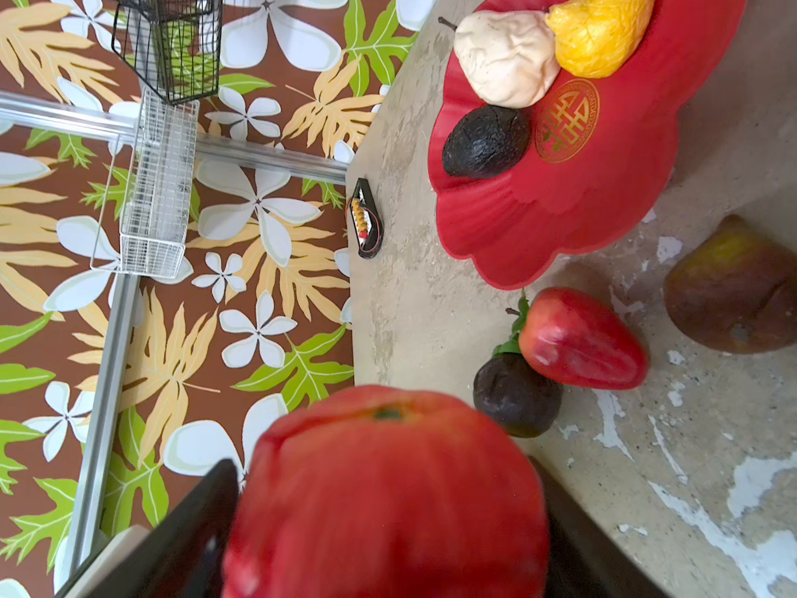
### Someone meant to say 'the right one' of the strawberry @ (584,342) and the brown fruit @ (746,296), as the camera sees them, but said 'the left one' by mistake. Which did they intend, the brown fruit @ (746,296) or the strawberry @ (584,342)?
The brown fruit.

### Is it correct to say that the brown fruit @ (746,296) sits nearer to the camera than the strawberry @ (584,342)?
Yes.

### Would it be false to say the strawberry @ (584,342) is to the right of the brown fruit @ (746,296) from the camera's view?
Yes.

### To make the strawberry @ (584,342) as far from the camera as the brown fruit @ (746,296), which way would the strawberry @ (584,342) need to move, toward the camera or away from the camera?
Toward the camera.

